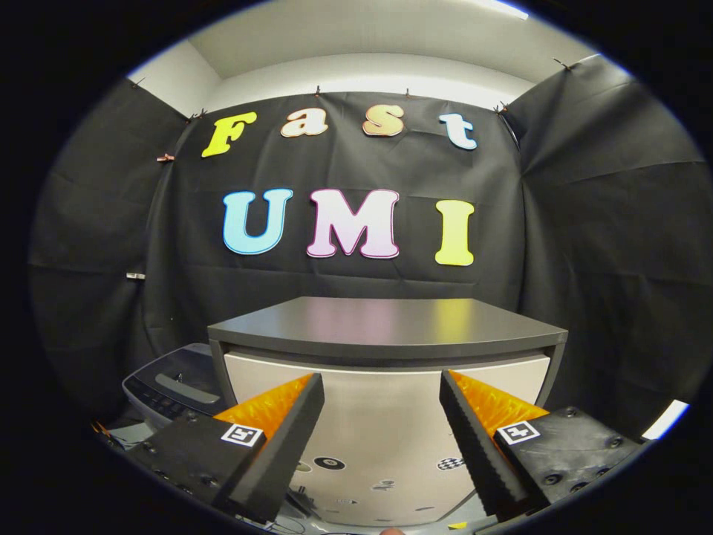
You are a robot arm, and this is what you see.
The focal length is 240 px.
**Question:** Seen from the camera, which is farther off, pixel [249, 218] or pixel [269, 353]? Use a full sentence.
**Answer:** Measured from the camera, the farther of pixel [249, 218] and pixel [269, 353] is pixel [249, 218].

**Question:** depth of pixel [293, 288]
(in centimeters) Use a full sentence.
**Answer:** Looking through the camera, pixel [293, 288] is about 92.7 centimeters away.

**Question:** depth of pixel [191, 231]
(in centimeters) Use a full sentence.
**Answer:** Seen from the camera, pixel [191, 231] lies at a depth of 93.0 centimeters.

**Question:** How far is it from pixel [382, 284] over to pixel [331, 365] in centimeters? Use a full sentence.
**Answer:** Taking depth into account, pixel [382, 284] and pixel [331, 365] are 71.4 centimeters apart.

